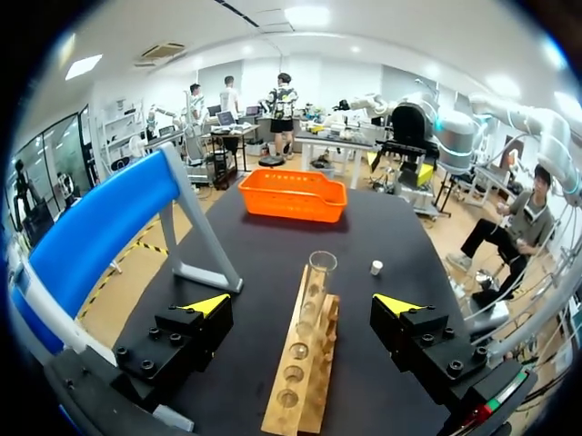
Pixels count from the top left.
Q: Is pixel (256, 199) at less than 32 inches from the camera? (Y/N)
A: Y
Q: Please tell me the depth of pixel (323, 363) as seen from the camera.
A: Approximately 8.9 inches.
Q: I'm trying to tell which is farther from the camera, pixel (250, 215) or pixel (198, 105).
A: Pixel (198, 105), it's more distant.
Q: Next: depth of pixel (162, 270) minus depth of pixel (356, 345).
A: Pixel (162, 270) is farther by 3.7 inches.
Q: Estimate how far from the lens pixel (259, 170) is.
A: 23.4 inches.
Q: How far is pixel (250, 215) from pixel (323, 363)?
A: 16.8 inches
